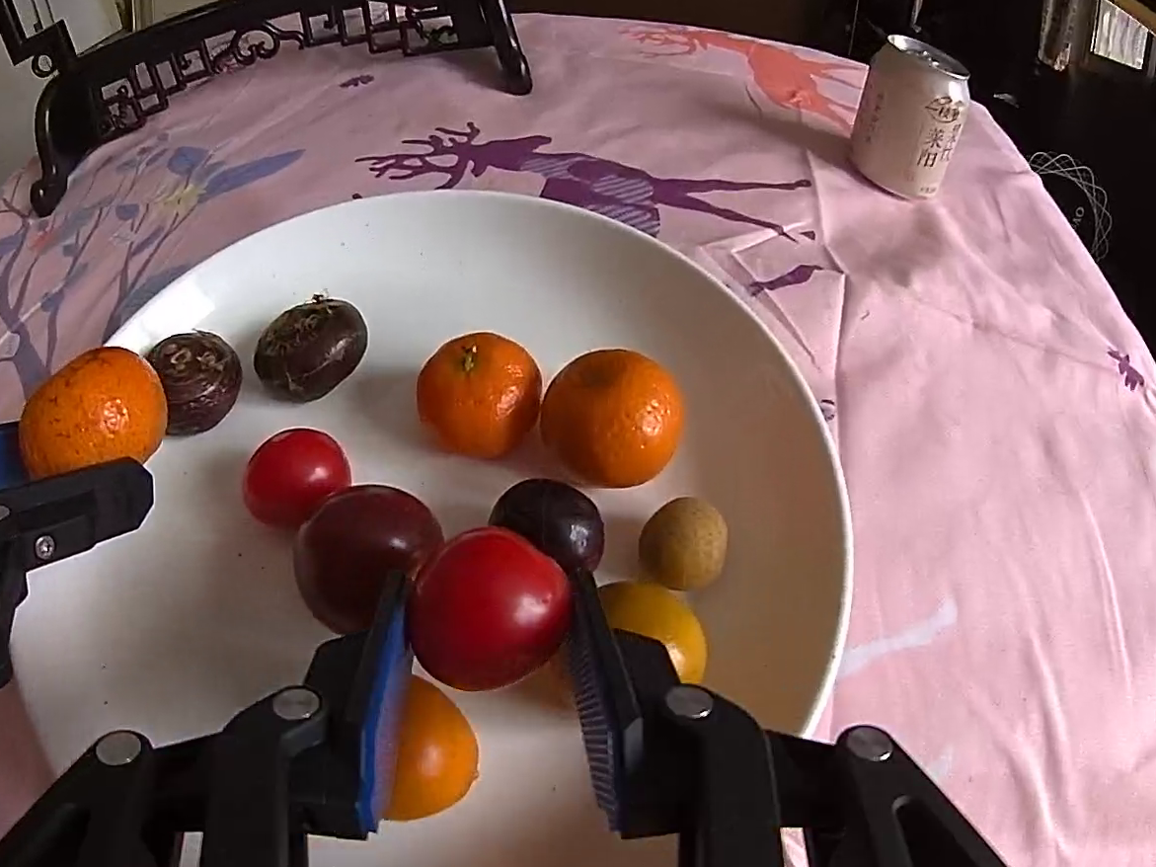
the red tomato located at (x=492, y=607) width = 3.1 centimeters.
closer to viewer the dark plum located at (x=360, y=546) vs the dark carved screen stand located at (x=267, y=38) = The dark plum.
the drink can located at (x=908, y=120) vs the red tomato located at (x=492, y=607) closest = The red tomato.
